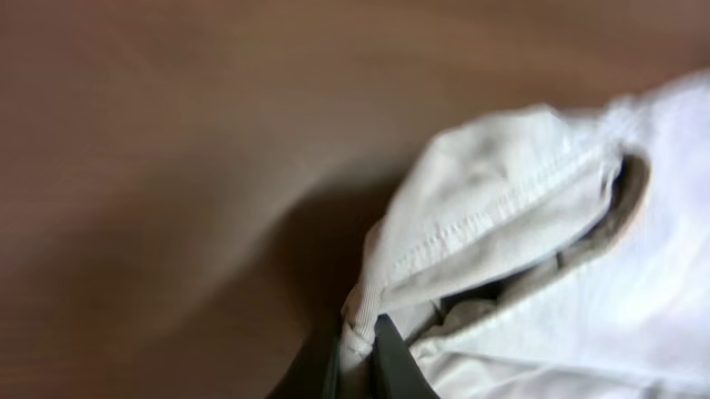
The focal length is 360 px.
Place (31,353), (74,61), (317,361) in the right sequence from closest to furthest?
1. (317,361)
2. (31,353)
3. (74,61)

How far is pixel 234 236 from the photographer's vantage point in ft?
0.653

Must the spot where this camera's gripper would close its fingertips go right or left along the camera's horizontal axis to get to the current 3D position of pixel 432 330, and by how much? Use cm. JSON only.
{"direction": "right", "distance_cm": 4.5}

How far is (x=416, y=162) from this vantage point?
24.1cm

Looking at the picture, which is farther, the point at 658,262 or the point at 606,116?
the point at 606,116

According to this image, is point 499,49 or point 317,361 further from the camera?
point 499,49

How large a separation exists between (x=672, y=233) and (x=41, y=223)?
415 mm

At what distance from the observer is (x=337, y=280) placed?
210 mm

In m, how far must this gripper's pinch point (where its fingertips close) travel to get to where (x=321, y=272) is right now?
0.115

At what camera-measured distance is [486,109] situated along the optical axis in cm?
26.7

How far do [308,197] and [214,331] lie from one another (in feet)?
0.290

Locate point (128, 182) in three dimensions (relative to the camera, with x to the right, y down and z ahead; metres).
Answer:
(-0.121, -0.010, 0.189)

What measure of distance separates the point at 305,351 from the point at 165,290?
0.479 ft

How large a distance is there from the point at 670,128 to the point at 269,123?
0.347 m

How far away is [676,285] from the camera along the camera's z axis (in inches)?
10.60

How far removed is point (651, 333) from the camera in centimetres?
25.6

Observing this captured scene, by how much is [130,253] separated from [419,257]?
6.08 inches

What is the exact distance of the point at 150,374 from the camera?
17.5 cm

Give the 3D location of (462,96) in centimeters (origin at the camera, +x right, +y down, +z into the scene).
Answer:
(7.7, -7.6, 26.3)

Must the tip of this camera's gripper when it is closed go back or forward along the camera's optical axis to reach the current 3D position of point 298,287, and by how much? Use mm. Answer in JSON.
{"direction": "forward", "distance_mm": 108}

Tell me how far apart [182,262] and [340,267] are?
0.085 meters

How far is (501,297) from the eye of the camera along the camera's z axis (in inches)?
8.81

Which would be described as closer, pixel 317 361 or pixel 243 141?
pixel 317 361

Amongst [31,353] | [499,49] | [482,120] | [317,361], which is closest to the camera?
[317,361]

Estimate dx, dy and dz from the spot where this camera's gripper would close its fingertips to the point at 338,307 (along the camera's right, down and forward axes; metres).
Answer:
(-0.009, 0.028, 0.112)

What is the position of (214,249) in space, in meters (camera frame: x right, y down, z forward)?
(-0.077, 0.027, 0.195)

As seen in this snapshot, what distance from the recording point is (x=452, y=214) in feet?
0.710
